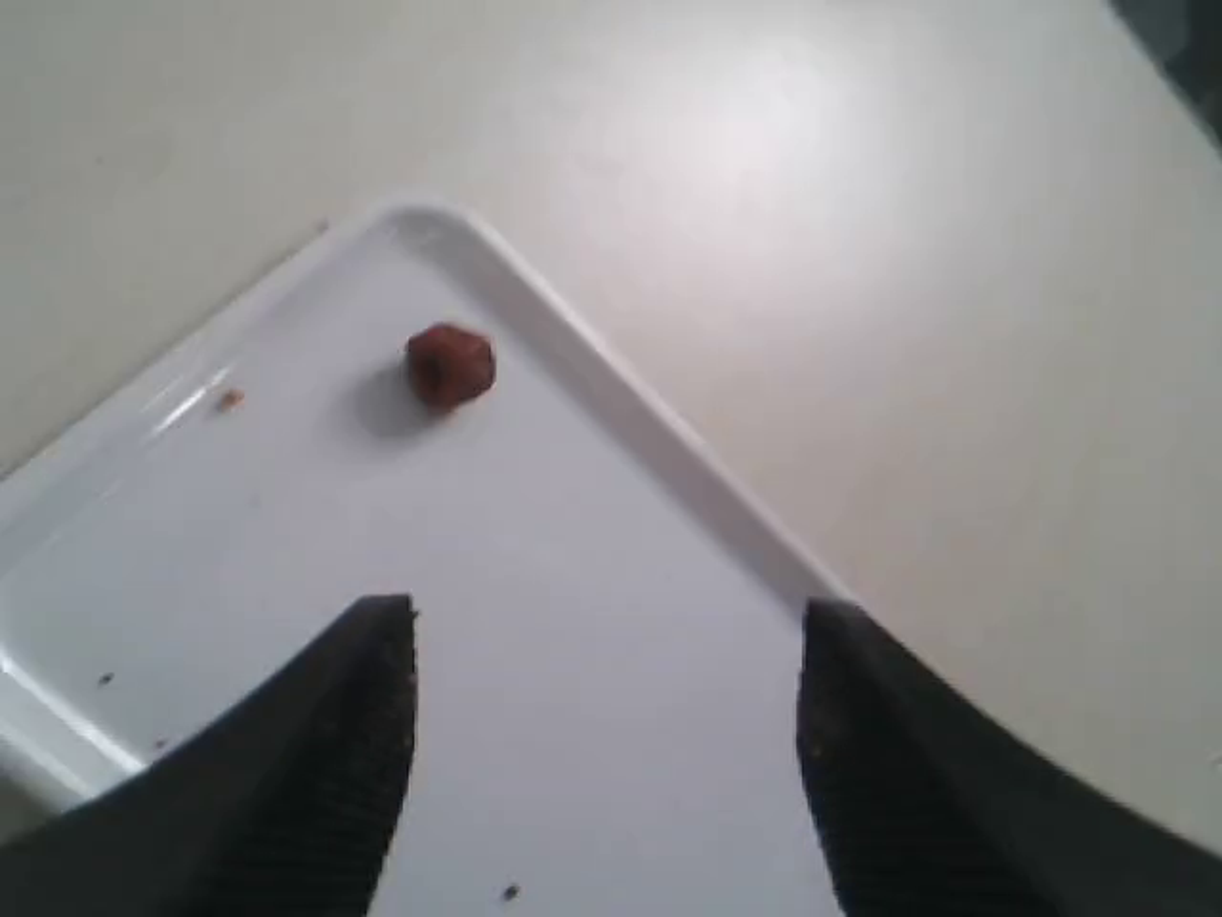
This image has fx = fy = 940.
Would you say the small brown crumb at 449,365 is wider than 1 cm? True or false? True.
